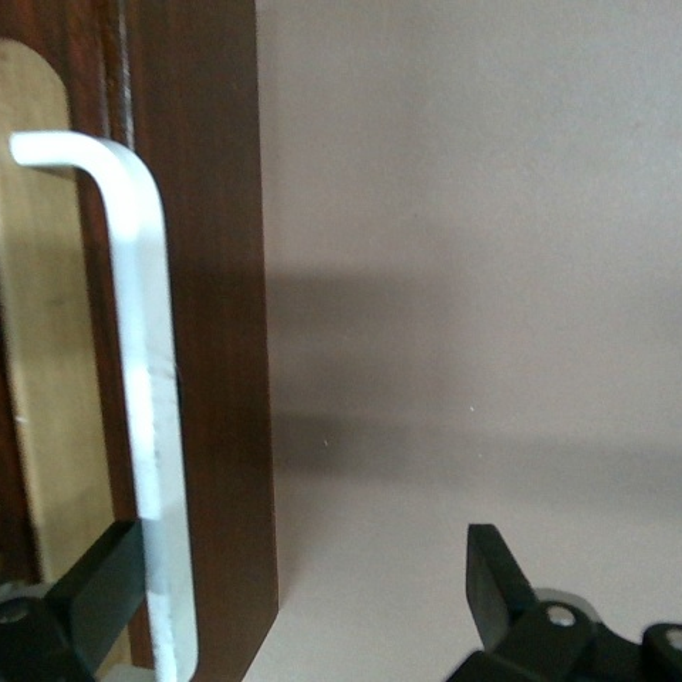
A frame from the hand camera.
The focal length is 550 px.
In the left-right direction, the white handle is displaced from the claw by four centimetres left.
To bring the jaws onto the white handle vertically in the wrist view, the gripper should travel ten centimetres up.
